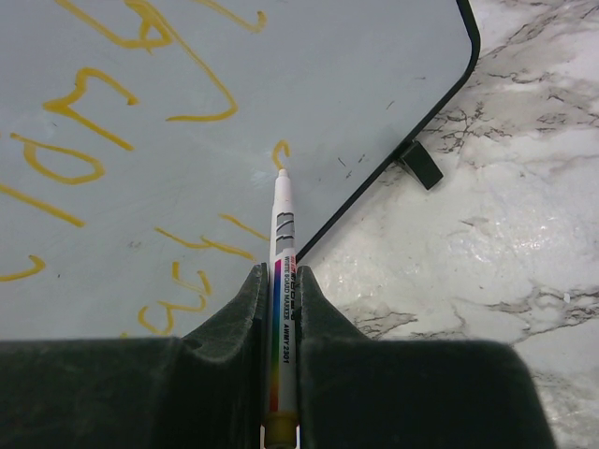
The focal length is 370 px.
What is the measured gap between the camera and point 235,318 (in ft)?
0.308

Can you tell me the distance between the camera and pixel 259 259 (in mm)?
220

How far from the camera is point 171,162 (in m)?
0.160

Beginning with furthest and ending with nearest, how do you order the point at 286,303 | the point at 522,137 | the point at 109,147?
1. the point at 522,137
2. the point at 109,147
3. the point at 286,303

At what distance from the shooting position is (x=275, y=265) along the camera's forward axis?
13.8 cm

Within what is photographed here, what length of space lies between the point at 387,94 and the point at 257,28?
0.078 metres

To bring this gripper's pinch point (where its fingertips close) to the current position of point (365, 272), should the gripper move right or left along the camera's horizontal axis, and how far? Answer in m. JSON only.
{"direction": "right", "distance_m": 0.046}

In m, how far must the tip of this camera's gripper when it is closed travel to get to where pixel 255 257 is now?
0.071

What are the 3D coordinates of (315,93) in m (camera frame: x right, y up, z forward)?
(0.006, 0.063, 0.172)

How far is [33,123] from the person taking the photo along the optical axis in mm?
128

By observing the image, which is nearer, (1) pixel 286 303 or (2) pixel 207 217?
(1) pixel 286 303

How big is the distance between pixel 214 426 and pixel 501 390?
0.041 metres

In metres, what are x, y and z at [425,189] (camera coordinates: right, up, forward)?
(0.077, 0.024, 0.230)

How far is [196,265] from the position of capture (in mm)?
201

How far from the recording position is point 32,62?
0.118m

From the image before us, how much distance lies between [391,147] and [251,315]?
0.150 meters

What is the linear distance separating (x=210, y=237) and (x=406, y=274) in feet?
0.394

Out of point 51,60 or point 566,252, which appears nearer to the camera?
point 51,60

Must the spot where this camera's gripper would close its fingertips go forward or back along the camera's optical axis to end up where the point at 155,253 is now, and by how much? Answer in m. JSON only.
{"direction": "forward", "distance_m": 0.036}

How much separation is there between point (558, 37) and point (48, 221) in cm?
28.7

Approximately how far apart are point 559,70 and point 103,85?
23.9 centimetres

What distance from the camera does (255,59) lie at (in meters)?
0.150

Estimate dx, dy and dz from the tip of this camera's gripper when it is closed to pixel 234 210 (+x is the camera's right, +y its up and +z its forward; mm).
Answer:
(-29, 28, 41)

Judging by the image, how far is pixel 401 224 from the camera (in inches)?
9.17

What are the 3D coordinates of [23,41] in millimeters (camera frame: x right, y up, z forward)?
(-88, 59, 114)

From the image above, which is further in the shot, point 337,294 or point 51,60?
point 337,294

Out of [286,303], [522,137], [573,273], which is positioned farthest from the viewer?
[522,137]
